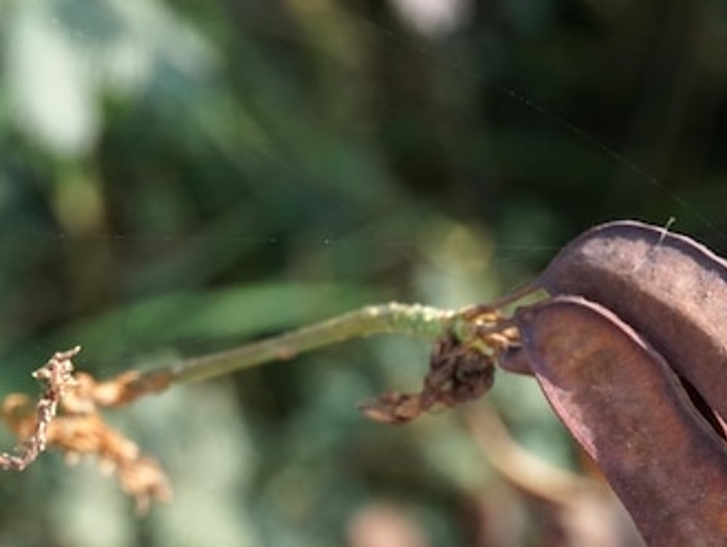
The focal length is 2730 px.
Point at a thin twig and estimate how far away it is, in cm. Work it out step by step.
Pixel: (302, 340)
Edges: (126, 384), (461, 309)
Apparent size = sqrt((461 - 126)**2 + (384 - 309)**2) = 343 px
True size ~ 3.6 cm
Distance = focal length * true size / apparent size = 2730 * 3.6 / 343 = 28.7 cm
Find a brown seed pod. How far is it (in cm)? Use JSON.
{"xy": [684, 510], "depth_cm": 26.5}
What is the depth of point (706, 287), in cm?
27.1
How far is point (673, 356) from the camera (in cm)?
27.2
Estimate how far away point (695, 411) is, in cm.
26.9
